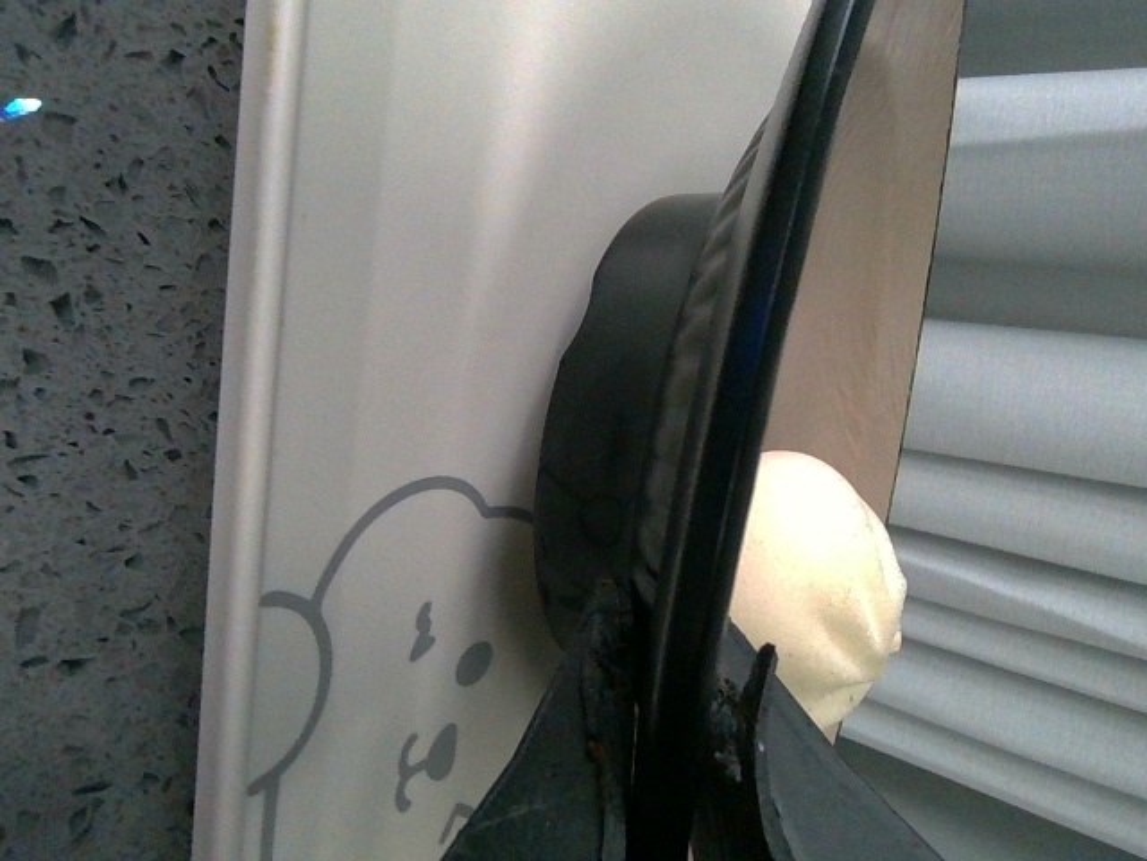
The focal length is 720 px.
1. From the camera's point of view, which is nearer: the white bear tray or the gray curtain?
Closer: the white bear tray
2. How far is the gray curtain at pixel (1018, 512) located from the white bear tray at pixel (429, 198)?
About 30.0 cm.
